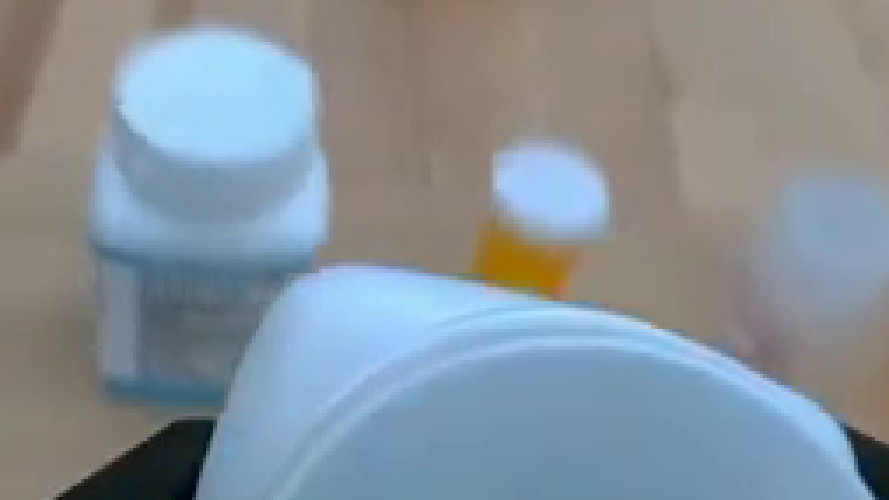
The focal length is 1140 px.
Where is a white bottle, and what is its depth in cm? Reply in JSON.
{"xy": [211, 190], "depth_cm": 21.5}
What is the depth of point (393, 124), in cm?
41.4
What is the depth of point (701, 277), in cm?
32.3
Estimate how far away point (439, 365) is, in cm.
6.5
